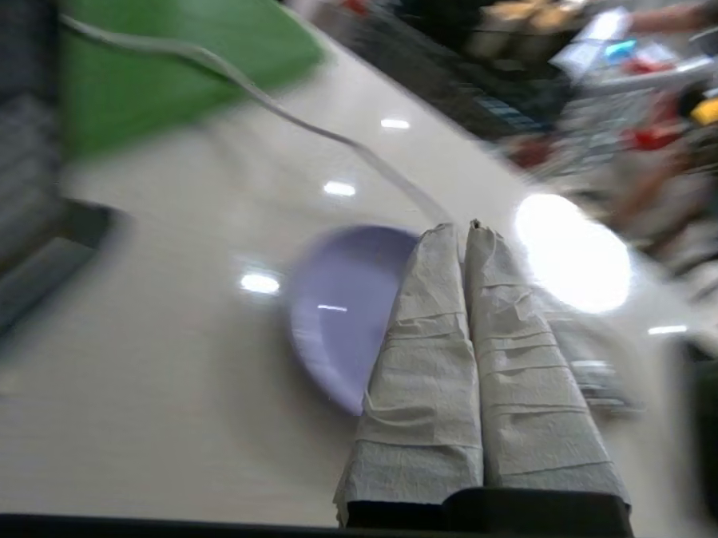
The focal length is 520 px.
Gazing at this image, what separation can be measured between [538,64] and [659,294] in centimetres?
52.8

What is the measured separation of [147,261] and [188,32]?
26.9 centimetres

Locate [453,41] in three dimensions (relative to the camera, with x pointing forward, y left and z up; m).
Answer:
(0.990, -0.184, 0.442)

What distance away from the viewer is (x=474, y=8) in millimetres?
946

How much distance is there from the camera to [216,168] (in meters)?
0.49

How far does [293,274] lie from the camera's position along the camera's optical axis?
0.45 metres

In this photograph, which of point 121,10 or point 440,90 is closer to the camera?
point 121,10

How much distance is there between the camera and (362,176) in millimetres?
555

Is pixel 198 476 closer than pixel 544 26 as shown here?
Yes

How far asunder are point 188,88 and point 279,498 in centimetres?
37.6

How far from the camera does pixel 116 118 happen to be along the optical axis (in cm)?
46.1

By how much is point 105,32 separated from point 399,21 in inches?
26.11

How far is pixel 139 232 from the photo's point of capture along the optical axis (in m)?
0.42

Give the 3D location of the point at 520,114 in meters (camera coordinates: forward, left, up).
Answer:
(1.013, -0.325, 0.311)

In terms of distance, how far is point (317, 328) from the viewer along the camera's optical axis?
1.351ft

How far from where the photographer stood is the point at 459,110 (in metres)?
1.05

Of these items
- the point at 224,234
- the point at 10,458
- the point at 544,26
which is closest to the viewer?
the point at 10,458

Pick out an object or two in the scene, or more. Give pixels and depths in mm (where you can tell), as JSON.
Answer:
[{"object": "green board", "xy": [135, 96], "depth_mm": 478}, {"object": "plate", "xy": [343, 309], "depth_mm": 442}, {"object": "white cable", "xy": [279, 108]}]
